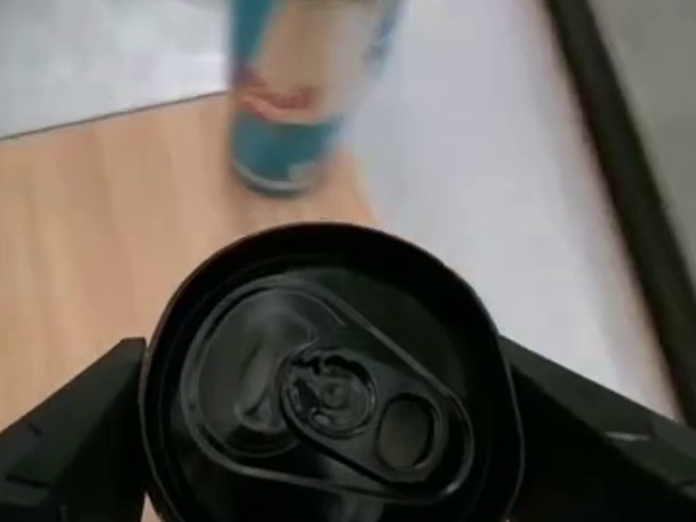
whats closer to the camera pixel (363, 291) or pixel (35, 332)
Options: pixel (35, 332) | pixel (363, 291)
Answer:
pixel (363, 291)
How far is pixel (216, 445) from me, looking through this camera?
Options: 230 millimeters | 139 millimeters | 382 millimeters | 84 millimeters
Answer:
84 millimeters
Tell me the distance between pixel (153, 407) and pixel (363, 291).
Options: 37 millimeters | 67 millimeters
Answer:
37 millimeters
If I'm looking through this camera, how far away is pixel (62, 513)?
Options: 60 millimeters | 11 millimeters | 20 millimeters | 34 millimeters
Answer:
60 millimeters
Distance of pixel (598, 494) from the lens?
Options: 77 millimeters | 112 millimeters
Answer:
77 millimeters
